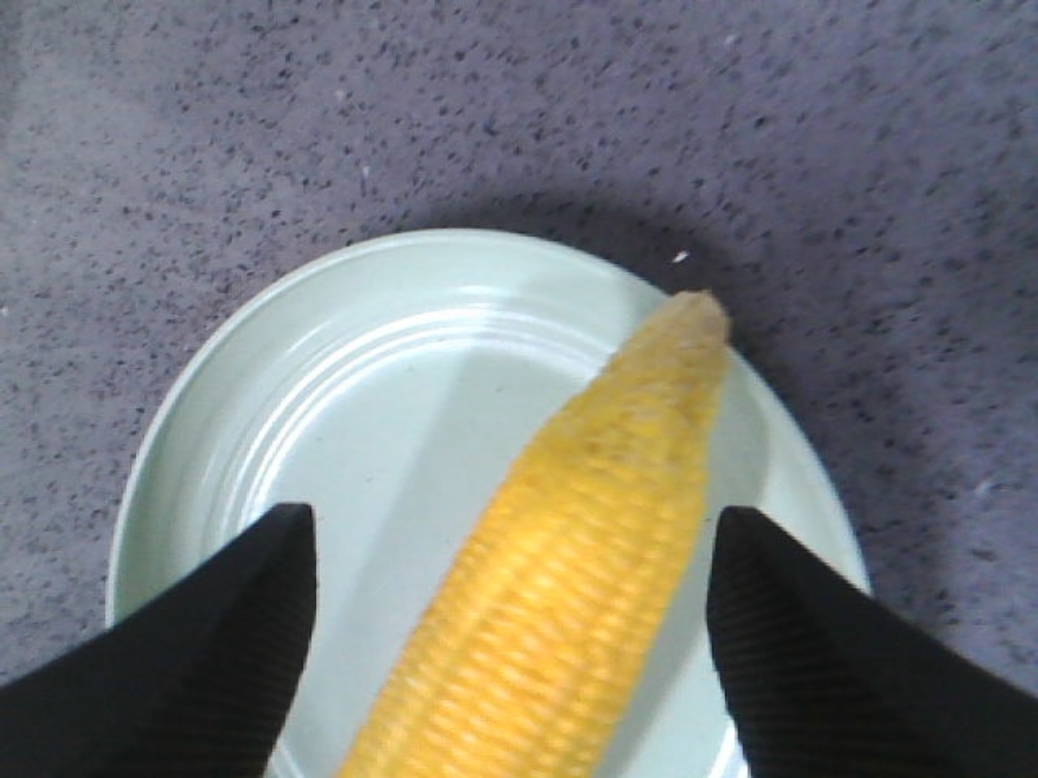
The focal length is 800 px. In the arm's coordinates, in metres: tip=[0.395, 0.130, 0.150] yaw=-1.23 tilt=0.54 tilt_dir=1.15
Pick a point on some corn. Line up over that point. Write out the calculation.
Corn: pixel (513, 679)
Where the gripper would land: (582, 527)
Offset right in the image ≈ -0.013 m
Offset up in the image ≈ -0.029 m
Image right, in the arm's axes = (cos(yaw), sin(yaw)) = (cos(-1.23), sin(-1.23)) = (0.334, -0.942)
Image up, in the arm's axes = (-sin(yaw), cos(yaw)) = (0.942, 0.334)
Move = offset right × image right + offset up × image up = -0.013 × (0.334, -0.942) + (-0.029) × (0.942, 0.334) = (-0.032, 0.003) m
Goal = tip + move = (0.395, 0.130) + (-0.032, 0.003) = (0.363, 0.133) m
Length of the move = √((-0.032)² + 0.003²) = 0.032 m
Lined up already (within 0.02 m)? 0.032 ≥ 0.02, so no
